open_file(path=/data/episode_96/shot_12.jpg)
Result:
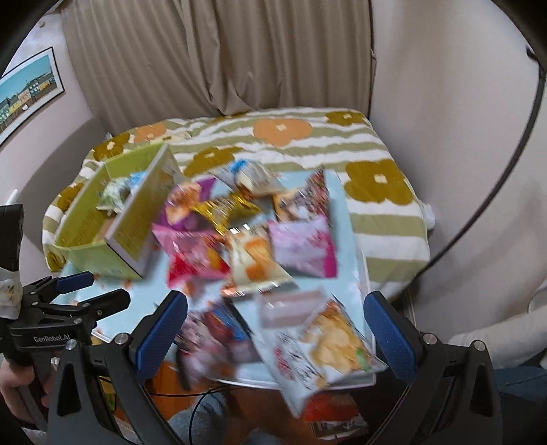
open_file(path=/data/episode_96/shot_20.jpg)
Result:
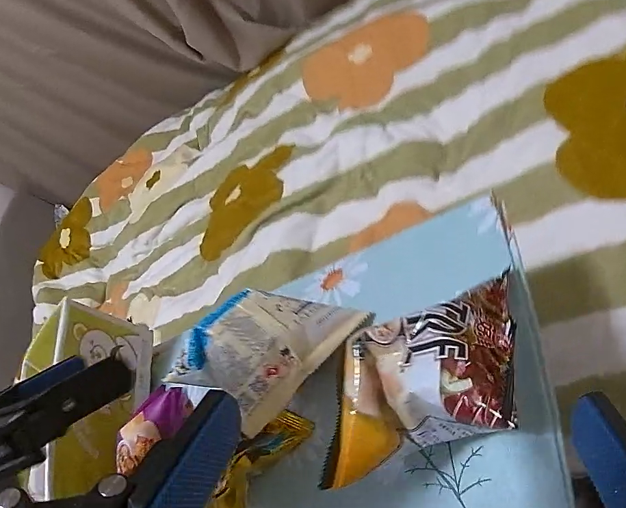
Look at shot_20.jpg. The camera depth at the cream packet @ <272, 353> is 24 cm.
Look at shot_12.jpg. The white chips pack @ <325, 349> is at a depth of 16 cm.
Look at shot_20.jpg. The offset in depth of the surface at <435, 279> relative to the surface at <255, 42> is -75 cm.
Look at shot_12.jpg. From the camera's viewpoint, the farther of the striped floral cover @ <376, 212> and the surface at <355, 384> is the striped floral cover @ <376, 212>.
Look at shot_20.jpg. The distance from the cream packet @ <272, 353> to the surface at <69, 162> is 147 cm.
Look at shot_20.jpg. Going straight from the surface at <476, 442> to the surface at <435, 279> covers 10 cm.
